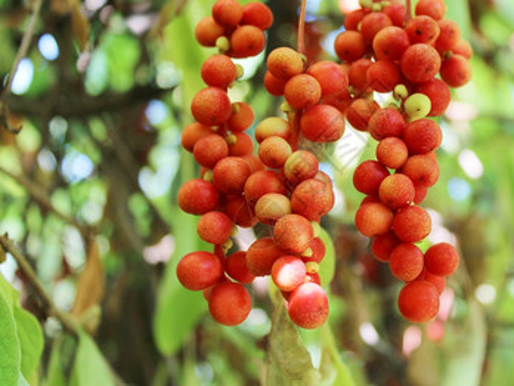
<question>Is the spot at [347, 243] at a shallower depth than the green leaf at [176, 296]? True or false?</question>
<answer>false</answer>
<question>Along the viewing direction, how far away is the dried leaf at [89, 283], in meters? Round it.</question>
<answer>0.31 meters</answer>
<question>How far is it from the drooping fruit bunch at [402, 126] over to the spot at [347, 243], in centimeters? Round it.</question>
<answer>25 centimeters</answer>
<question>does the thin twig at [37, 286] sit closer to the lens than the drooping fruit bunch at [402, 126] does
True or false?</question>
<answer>false</answer>
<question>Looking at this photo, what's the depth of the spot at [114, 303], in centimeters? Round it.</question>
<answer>39 centimeters</answer>
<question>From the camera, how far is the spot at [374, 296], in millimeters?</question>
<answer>491 millimeters</answer>
